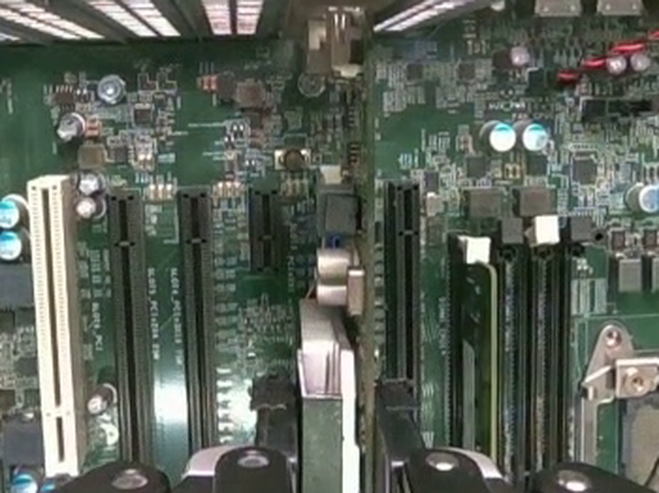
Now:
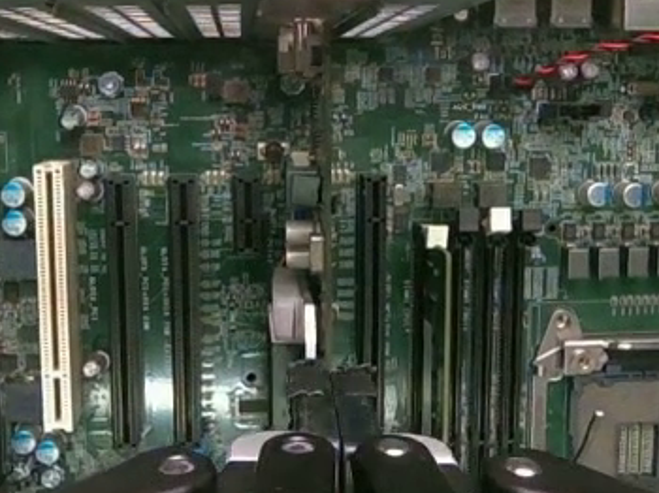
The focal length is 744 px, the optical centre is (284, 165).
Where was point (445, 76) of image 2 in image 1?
[479, 72]
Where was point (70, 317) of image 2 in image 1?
[72, 347]
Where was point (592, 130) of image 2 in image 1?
[640, 128]
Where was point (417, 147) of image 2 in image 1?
[450, 151]
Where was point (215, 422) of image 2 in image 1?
hidden
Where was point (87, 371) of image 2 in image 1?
[92, 407]
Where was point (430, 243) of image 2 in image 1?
[470, 258]
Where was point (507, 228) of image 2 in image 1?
[554, 239]
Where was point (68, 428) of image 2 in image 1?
[73, 470]
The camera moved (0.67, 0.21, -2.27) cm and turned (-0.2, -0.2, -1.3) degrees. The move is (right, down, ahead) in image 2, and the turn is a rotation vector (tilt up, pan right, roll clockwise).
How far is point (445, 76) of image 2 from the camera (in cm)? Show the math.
Match in image 1: (479, 72)
Lens distortion: small
Without the rotation = (479, 72) rotated by (0.2, 0.2, 1.3) degrees = (484, 74)
Disparity in x = 484 − 445 = 39 px
Pixels from centre = 484 − 284 = 200 px
Depth = (focal length × move right − pixels from centre × move ahead) / disparity = (744 × 0.67 − 200 × (-2.27)) / 39 = (498.48 − (-454)) / 39 = 952.48 / 39 = 24.4 cm
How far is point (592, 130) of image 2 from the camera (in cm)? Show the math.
Match in image 1: (640, 128)
Lens distortion: small
Without the rotation = (640, 128) rotated by (0.2, 0.2, 1.3) degrees = (644, 133)
Disparity in x = 644 − 592 = 52 px
Pixels from centre = 644 − 284 = 360 px
Depth = (focal length × move right − pixels from centre × move ahead) / disparity = (744 × 0.67 − 360 × (-2.27)) / 52 = (498.48 − (-817.2)) / 52 = 1315.68 / 52 = 25.3 cm
